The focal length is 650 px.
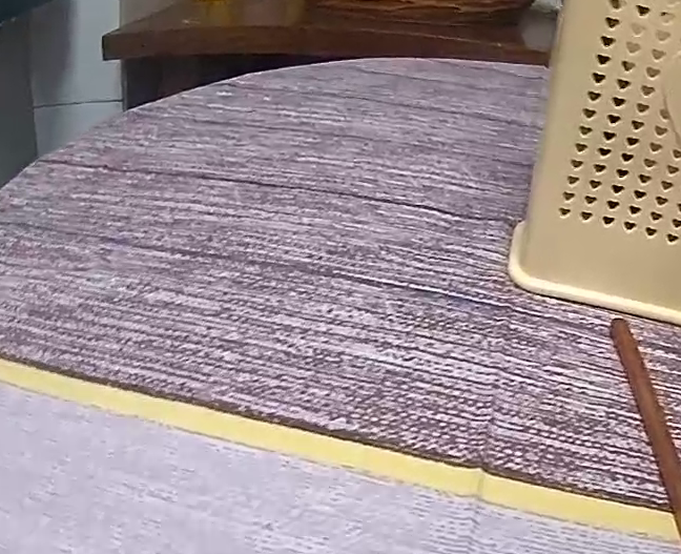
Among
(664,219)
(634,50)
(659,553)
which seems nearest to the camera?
(659,553)

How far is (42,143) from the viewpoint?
0.973 m

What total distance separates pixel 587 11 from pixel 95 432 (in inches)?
8.34

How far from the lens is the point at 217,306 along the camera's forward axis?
24.9 centimetres

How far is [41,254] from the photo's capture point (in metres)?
0.290

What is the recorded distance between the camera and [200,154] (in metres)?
0.385

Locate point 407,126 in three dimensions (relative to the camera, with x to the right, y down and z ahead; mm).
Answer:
(41, -102, 429)

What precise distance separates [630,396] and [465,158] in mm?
212

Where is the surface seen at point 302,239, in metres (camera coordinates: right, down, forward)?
(-0.018, -0.017, 0.292)

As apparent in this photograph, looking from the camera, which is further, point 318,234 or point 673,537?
point 318,234

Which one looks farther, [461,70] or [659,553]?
[461,70]

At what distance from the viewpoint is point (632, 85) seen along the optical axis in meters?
0.206

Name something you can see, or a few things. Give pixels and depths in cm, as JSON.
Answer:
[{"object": "chopstick", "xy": [676, 487], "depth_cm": 16.8}]

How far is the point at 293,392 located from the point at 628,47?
164 mm

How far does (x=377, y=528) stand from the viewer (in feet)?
0.533

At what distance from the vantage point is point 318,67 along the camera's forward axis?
562 mm

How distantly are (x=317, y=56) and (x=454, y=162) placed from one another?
0.481 metres

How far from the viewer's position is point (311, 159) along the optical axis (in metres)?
0.376
